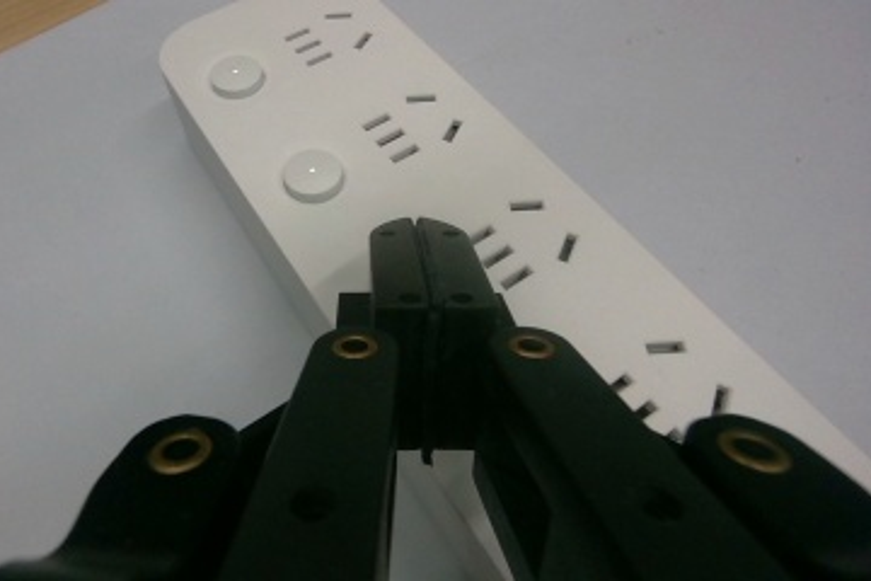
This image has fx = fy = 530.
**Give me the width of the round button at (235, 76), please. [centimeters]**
1.5 centimeters

